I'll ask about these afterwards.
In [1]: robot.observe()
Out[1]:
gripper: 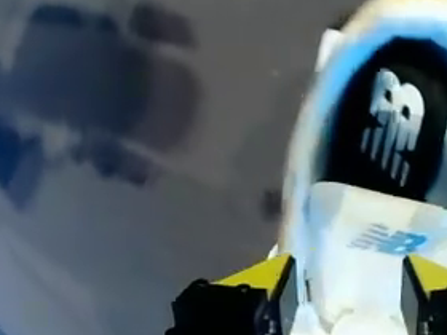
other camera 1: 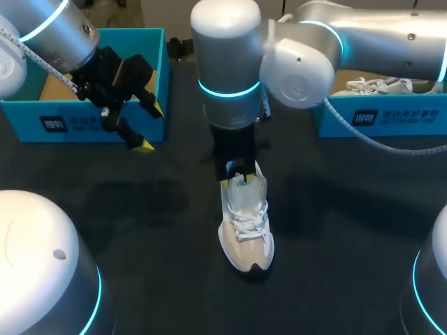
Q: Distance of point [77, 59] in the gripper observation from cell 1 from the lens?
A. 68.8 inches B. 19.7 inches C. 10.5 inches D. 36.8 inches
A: C.
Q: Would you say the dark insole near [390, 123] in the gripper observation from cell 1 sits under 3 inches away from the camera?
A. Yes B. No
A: B.
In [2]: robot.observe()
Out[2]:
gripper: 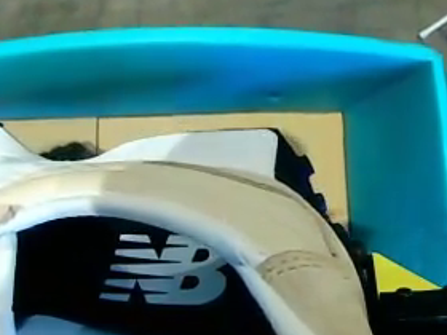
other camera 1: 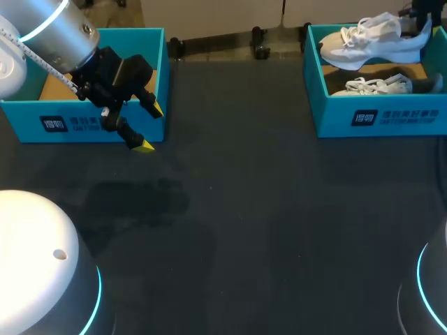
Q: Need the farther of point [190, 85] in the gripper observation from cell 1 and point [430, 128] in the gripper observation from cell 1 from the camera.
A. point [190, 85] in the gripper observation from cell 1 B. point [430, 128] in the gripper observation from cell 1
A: A.
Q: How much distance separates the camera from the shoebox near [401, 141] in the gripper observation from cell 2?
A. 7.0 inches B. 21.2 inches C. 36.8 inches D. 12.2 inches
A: A.
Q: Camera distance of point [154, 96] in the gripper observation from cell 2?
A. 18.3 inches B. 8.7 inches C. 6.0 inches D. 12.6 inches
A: B.
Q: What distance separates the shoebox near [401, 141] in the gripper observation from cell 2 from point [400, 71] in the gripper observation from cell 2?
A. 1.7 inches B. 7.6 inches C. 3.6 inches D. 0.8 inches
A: A.
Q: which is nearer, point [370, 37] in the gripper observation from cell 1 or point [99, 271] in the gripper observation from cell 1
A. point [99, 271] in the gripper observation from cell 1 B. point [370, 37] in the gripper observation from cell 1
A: B.
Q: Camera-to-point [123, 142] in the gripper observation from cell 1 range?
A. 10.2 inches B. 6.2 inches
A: A.
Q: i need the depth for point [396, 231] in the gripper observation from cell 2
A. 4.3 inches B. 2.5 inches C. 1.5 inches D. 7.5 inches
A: D.
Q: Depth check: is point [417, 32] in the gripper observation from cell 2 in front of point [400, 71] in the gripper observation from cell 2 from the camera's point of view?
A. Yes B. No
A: B.
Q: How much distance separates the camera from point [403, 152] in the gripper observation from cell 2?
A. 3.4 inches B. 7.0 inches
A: B.
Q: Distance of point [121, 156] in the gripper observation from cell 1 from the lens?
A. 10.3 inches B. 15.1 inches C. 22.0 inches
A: A.
